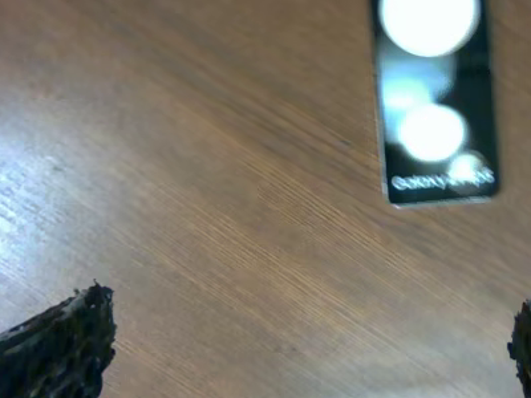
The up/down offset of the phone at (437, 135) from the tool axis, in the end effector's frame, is 2.7 centimetres down.
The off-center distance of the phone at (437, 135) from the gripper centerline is 7.1 centimetres right.
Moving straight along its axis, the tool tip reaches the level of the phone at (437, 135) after 17.6 centimetres.
